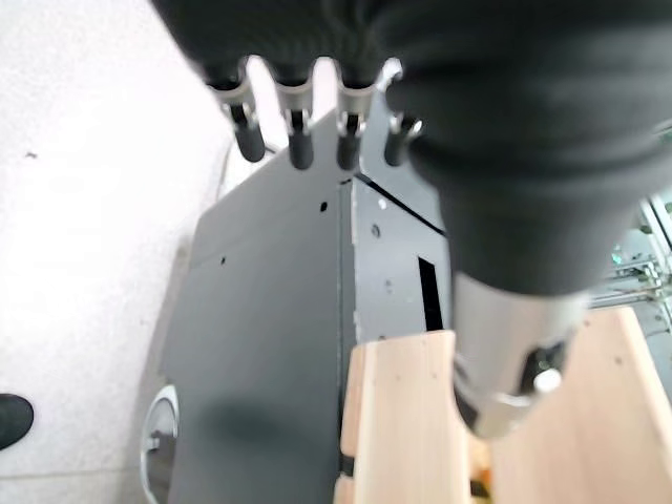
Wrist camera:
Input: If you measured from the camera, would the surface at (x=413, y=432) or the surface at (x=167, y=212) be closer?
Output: The surface at (x=413, y=432).
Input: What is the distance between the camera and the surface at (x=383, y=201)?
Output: 13.3 inches.
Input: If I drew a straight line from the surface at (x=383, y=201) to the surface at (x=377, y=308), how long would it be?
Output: 4.9 inches.
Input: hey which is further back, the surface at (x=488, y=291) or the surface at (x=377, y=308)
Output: The surface at (x=377, y=308).
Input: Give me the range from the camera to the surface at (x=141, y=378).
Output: 21.7 inches.
